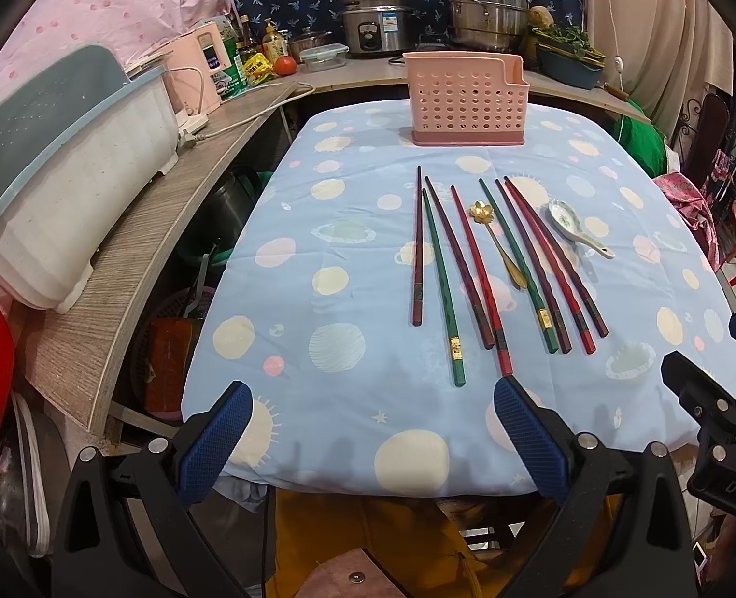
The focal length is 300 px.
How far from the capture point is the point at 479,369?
0.703ft

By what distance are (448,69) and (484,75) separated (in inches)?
2.05

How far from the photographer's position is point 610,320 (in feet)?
0.692

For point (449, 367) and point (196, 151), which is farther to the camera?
point (196, 151)

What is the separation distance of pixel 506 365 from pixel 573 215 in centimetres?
21.5

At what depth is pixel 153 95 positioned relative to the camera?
27.3 cm

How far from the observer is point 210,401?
0.752 ft

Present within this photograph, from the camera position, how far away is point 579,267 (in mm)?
249

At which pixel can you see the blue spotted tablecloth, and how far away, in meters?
(351,250), 0.302 meters

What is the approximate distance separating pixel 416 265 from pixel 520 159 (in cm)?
26.2

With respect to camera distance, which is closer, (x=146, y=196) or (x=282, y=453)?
(x=282, y=453)

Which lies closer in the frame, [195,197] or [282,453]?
[282,453]

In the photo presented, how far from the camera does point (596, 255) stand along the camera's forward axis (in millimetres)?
252

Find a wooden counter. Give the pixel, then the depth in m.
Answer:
(143,250), 0.262 m

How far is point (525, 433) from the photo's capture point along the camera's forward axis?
8.0cm

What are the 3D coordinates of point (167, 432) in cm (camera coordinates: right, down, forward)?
(-27.2, 18.3, 30.5)

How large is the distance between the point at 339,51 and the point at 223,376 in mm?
913

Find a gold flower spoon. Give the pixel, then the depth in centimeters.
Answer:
(496, 241), 28.4 centimeters

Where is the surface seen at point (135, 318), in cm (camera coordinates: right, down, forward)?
(-22.6, 2.0, 22.3)

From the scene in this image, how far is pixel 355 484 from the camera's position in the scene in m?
0.182

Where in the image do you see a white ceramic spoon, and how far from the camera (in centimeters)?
(575, 226), 27.4 centimeters

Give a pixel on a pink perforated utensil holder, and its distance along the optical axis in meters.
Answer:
(467, 106), 0.344 meters
